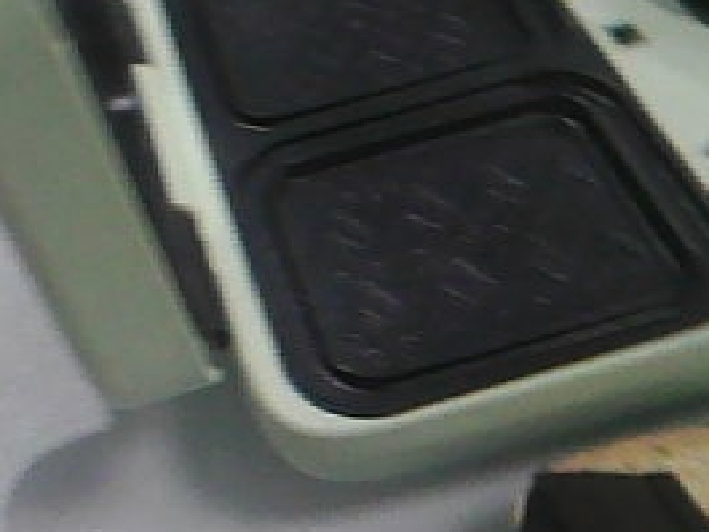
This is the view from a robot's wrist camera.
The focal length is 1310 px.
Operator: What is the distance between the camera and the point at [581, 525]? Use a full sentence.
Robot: From where the picture was taken, the point at [581, 525] is about 0.103 m away.
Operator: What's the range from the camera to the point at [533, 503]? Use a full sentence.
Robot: The picture puts the point at [533, 503] at a depth of 0.109 m.
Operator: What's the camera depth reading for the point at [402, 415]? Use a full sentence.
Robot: Judging by eye, the point at [402, 415] is 0.366 m from the camera.
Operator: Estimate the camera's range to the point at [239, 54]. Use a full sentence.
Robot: The camera depth at the point at [239, 54] is 0.480 m.
